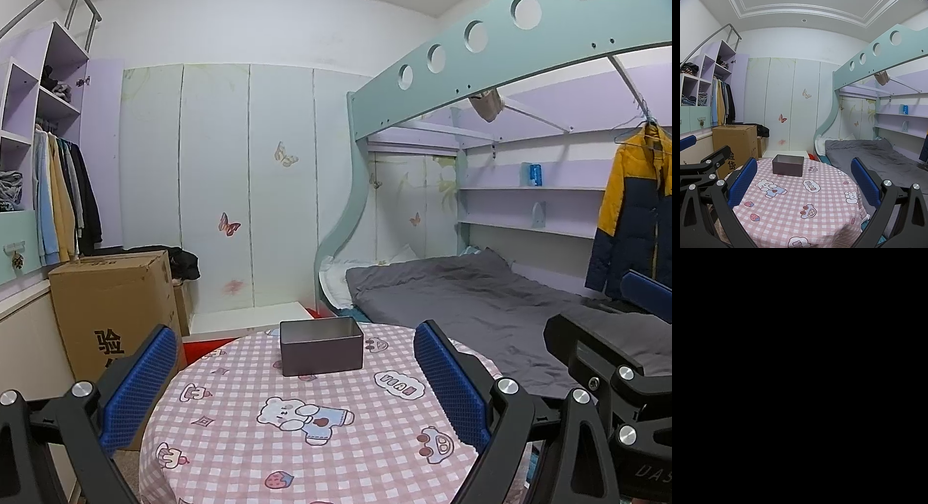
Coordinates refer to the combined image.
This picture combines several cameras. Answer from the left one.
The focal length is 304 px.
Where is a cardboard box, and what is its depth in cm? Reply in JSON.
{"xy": [112, 301], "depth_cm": 87.8}
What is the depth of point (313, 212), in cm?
177.0
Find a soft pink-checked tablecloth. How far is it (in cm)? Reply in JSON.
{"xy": [293, 447], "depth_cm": 30.8}
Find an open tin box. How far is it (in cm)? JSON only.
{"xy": [321, 347], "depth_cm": 47.7}
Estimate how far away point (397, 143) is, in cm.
180.8
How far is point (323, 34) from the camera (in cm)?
167.7
